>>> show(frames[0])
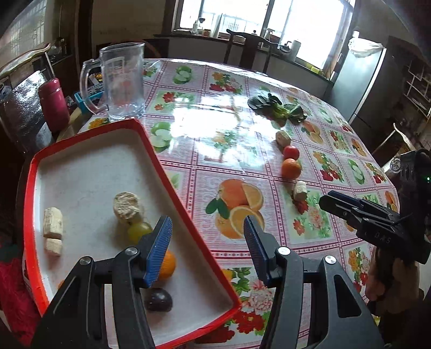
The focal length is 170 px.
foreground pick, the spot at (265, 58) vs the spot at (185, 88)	spot at (185, 88)
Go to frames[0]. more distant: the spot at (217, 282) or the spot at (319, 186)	spot at (319, 186)
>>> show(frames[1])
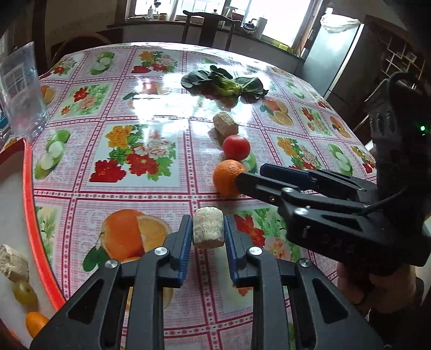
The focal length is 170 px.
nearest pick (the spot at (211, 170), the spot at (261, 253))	spot at (261, 253)
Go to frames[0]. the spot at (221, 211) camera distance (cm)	20.5
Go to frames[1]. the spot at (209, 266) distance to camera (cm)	12.4
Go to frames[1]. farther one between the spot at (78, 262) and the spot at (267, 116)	spot at (267, 116)
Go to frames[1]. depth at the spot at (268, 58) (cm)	122.8
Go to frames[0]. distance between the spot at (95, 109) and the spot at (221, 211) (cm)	27.5
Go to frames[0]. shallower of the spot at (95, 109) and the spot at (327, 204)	spot at (327, 204)
